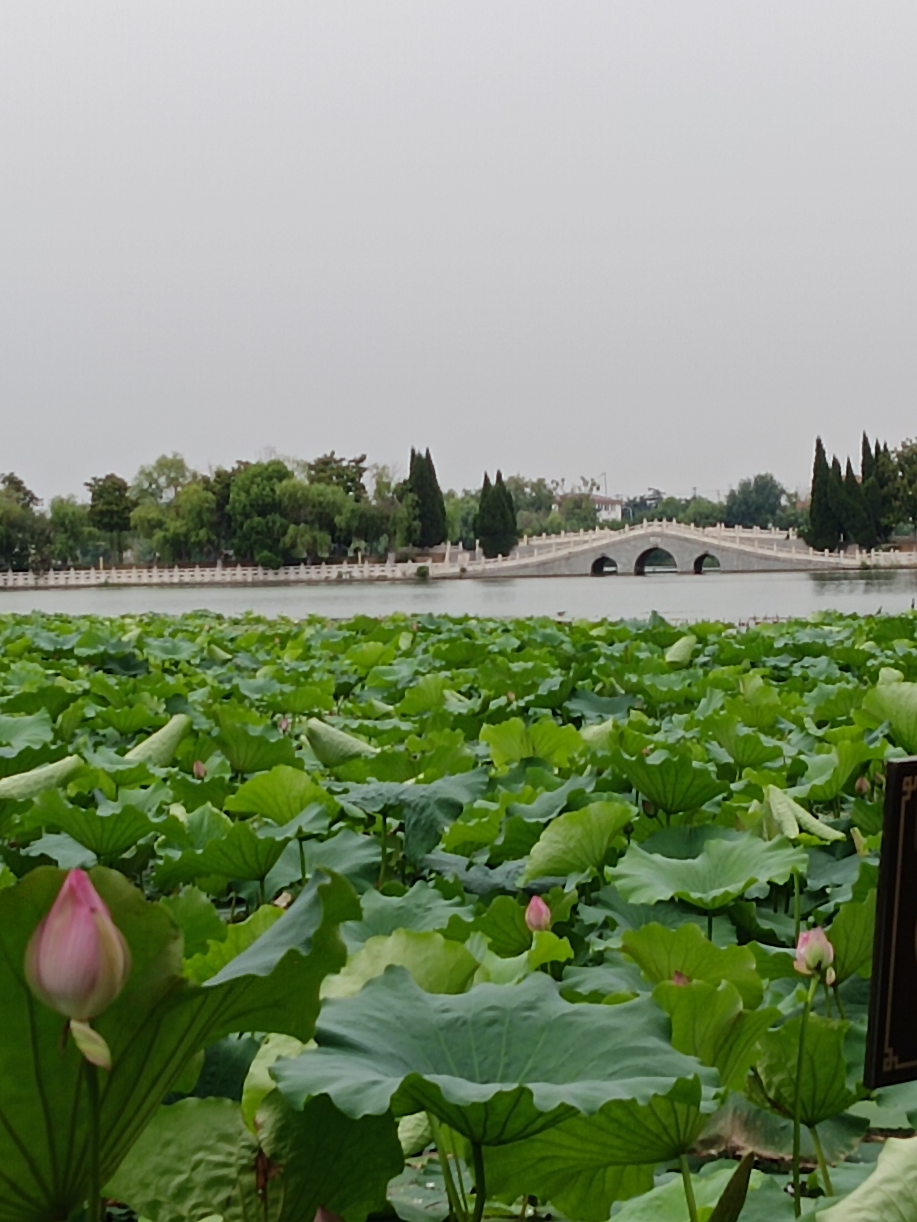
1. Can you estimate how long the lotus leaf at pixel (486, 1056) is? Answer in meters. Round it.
0.5 meters.
